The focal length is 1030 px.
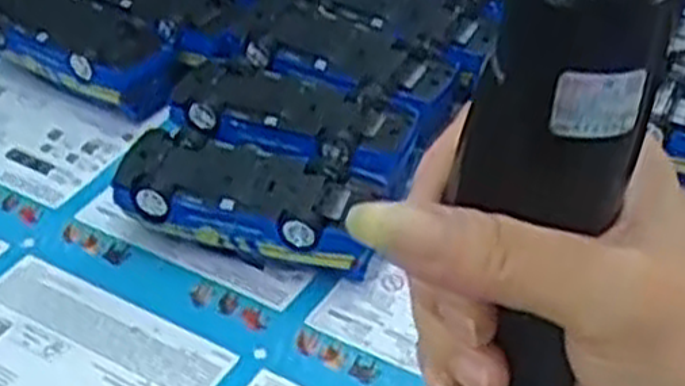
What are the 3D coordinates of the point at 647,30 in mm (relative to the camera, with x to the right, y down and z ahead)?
(70, -37, 237)

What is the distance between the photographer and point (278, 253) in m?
0.484

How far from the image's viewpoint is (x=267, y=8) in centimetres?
61.4

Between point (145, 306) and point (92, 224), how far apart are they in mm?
71

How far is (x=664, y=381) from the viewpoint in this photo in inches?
9.92

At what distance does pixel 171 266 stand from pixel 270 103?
102 mm

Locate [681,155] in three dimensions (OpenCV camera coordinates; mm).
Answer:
(172, -19, 524)

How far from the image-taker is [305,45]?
587 millimetres

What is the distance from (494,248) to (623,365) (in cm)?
4.2

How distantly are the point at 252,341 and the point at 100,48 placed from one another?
216 mm

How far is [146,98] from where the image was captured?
23.19 inches

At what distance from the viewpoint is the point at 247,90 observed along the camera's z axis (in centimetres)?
55.8

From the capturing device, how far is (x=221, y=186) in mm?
496

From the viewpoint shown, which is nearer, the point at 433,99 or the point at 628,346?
the point at 628,346

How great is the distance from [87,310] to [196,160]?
9.0 cm

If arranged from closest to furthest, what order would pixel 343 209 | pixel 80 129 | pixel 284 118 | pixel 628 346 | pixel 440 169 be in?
1. pixel 628 346
2. pixel 440 169
3. pixel 343 209
4. pixel 284 118
5. pixel 80 129

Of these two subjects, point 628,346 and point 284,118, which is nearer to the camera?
point 628,346

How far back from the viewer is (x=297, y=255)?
482 mm

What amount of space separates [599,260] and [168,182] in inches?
11.28

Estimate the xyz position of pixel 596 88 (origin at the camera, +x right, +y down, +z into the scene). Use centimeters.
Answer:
(5.7, -2.3, 23.2)

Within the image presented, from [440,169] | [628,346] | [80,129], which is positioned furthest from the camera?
[80,129]

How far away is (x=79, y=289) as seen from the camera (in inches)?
19.50

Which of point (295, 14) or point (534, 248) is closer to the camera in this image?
point (534, 248)
